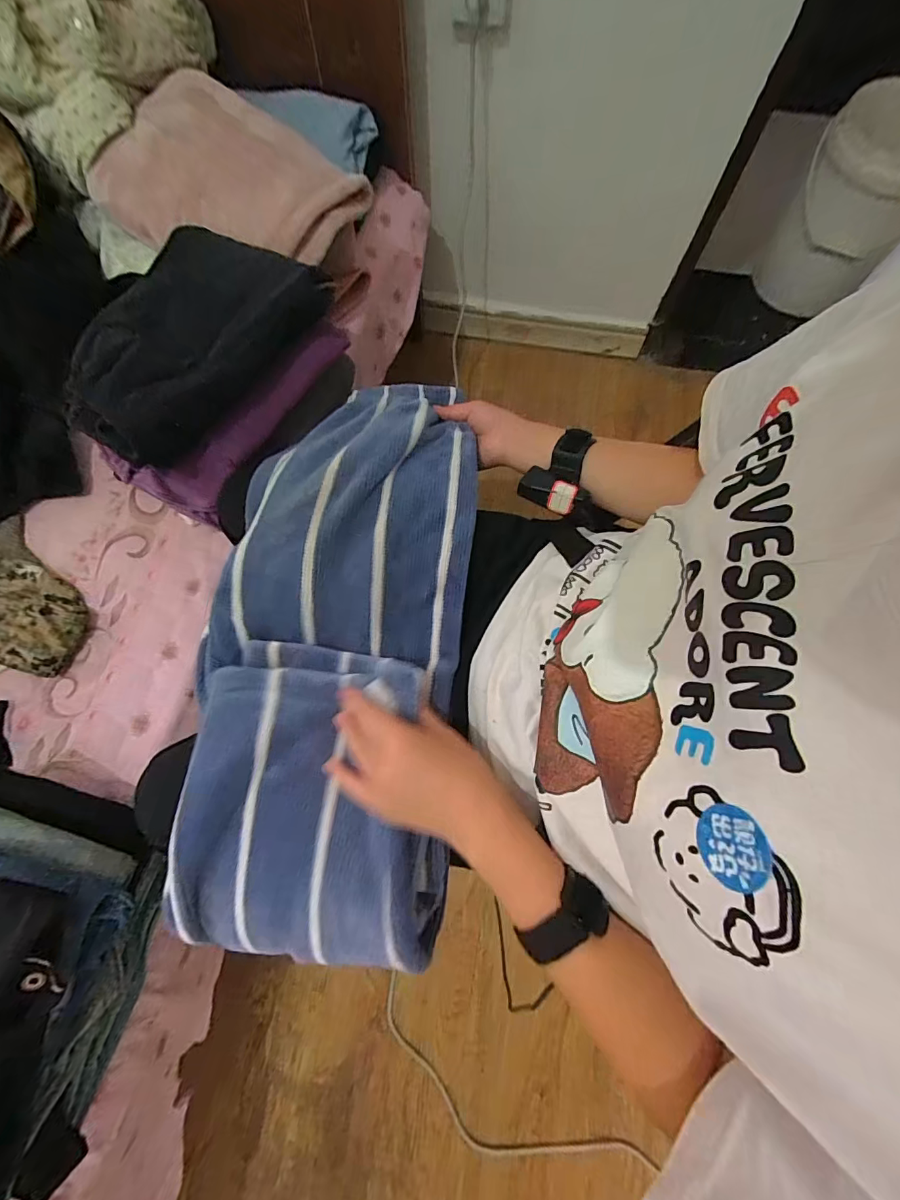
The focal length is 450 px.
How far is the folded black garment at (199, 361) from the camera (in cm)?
52.6
